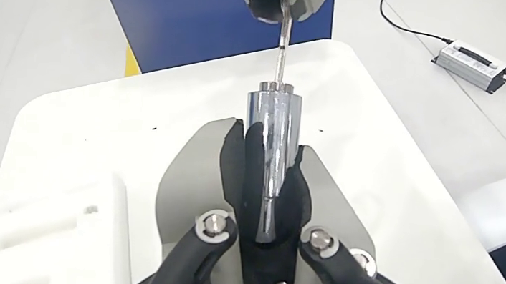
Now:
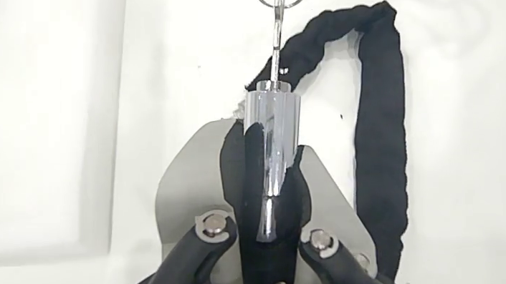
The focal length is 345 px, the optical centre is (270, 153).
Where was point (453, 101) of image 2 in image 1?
hidden
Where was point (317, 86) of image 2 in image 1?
out of view
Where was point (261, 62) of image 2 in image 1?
hidden
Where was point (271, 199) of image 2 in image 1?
moved
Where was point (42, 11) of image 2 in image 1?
out of view
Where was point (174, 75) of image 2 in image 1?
out of view
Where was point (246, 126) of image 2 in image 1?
on the gripper
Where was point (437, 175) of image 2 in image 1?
out of view
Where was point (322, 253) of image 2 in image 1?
on the gripper
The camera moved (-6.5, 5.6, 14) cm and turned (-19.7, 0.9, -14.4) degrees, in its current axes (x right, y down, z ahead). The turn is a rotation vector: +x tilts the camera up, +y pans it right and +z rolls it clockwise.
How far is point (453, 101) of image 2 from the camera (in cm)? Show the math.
Match in image 1: hidden, so can't triangulate
Depth ~ 26.4 cm
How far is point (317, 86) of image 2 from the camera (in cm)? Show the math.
Match in image 1: out of view, so can't triangulate
Depth ~ 25.9 cm
